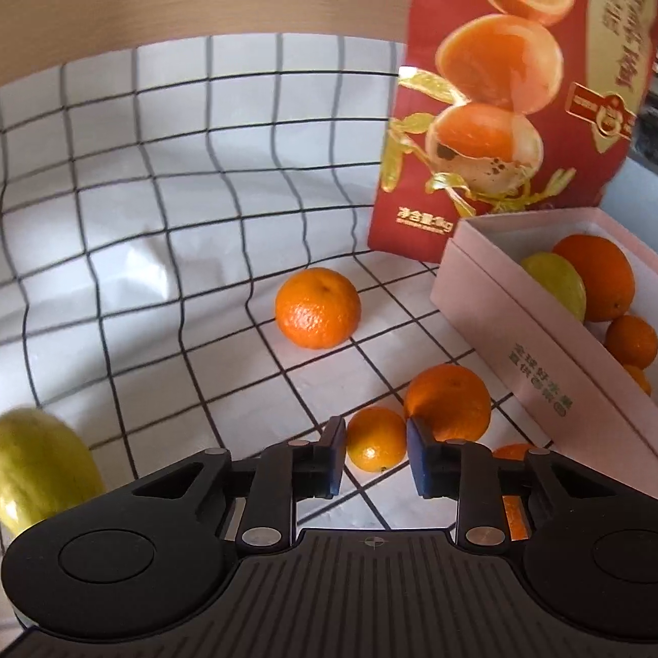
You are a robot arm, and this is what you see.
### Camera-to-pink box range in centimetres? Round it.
16 centimetres

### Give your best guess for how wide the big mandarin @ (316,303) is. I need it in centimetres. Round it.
5 centimetres

